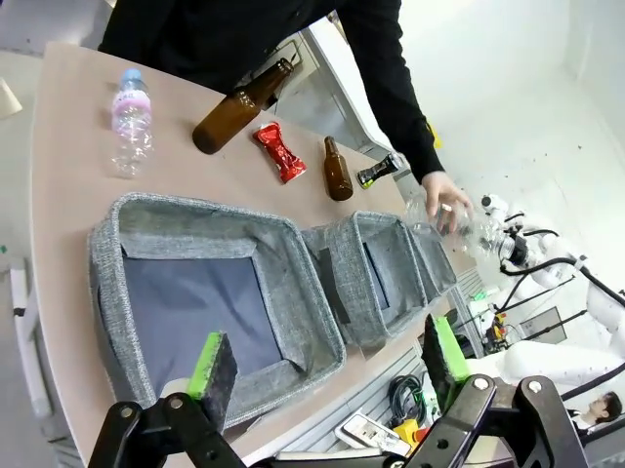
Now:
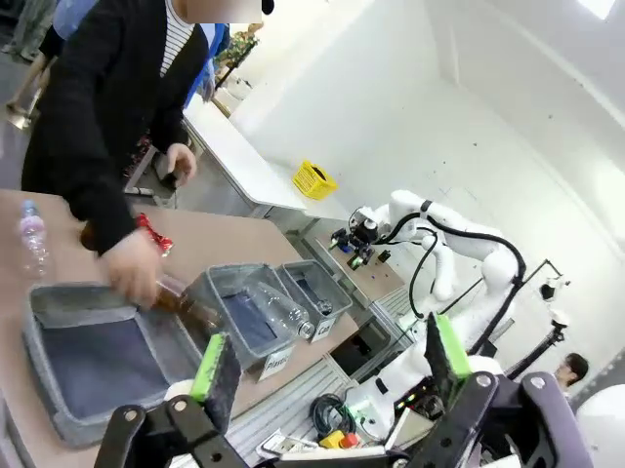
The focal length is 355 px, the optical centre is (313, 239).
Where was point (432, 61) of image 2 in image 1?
[559, 50]
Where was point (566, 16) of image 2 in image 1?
out of view
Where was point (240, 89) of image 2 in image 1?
hidden
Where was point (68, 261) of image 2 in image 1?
[174, 162]
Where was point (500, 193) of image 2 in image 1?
[591, 204]
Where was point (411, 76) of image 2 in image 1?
[537, 58]
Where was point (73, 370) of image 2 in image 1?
[161, 321]
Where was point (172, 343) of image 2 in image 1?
[294, 298]
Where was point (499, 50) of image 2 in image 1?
out of view
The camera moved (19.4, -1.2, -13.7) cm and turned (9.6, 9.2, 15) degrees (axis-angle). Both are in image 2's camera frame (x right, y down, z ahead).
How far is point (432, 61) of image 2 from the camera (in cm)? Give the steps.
Same point in image 1: (559, 50)
Lens distortion: too large to triangulate
Depth ≈ 312.0 cm
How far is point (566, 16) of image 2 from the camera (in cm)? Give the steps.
Same point in image 1: out of view, so can't triangulate
Depth ≈ 140.3 cm
